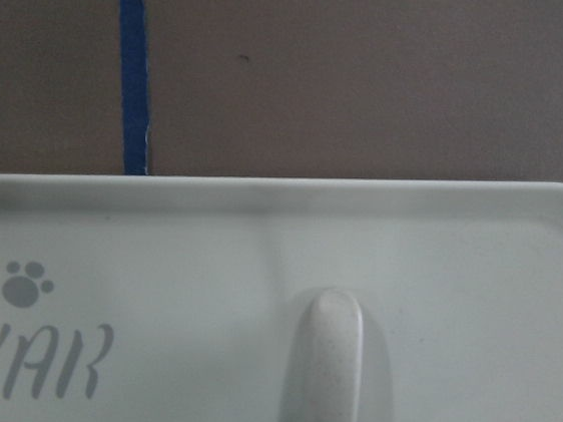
3D distance between the spot at pixel 1,404 and the spot at pixel 457,248	16.4 centimeters
the spot at pixel 484,355 z-depth	16.5 centimeters
distance camera to the spot at pixel 411,73	18.1 centimeters
the spot at pixel 457,248 depth from viewpoint	17.0 centimeters
the spot at pixel 448,65 z-depth	18.3 centimeters
sensor-to-spot at pixel 321,385 distance	15.1 centimeters
